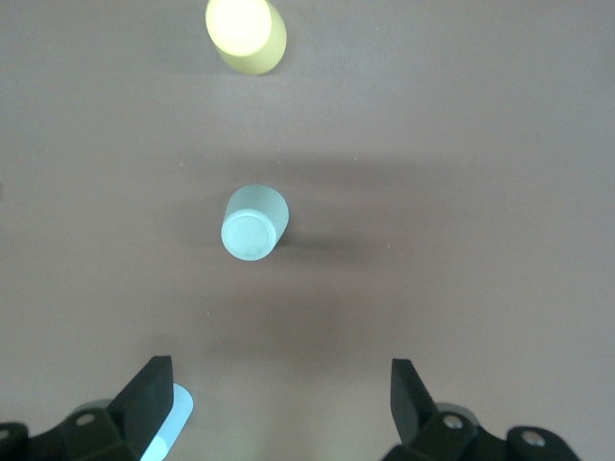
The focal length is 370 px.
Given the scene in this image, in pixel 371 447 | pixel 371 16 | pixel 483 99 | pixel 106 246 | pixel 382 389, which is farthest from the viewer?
pixel 371 447

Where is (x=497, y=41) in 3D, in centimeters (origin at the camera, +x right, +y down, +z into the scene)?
(20.2, -20.6, 39.8)

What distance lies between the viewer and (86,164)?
43.9 centimetres

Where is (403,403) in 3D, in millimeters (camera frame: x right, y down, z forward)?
(33, 62, 132)

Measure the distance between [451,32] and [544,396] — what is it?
0.523m

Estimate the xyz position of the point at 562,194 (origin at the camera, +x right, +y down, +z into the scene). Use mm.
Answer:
(310, -46, 451)

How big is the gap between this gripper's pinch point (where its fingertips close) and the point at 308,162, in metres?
0.310

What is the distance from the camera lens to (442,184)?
0.447 meters

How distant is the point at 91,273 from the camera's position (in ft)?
1.586

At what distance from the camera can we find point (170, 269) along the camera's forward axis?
0.482 meters

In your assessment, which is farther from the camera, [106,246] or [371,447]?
[371,447]

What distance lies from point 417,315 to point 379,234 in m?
0.130

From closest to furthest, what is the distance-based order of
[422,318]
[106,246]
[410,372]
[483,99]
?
[410,372]
[483,99]
[106,246]
[422,318]

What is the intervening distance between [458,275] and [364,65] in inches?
11.24

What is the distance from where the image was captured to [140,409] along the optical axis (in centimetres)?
12.2

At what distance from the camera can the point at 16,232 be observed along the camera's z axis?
1.526ft

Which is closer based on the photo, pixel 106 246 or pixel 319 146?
pixel 319 146

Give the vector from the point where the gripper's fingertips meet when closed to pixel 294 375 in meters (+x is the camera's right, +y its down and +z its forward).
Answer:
(-0.011, 0.147, 0.371)

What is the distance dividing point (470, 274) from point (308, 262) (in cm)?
21.2

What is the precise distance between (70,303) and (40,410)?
20.1 centimetres

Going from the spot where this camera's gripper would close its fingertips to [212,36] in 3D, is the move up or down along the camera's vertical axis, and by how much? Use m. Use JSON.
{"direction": "up", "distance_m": 0.231}

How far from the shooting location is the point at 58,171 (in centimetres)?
44.1

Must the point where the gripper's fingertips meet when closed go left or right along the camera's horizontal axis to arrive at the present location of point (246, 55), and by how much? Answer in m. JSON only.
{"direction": "left", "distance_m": 0.046}

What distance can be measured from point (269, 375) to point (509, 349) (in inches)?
13.53

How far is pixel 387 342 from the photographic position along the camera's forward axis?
1.700ft

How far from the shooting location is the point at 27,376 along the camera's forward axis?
536 mm

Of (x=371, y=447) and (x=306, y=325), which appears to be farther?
(x=371, y=447)
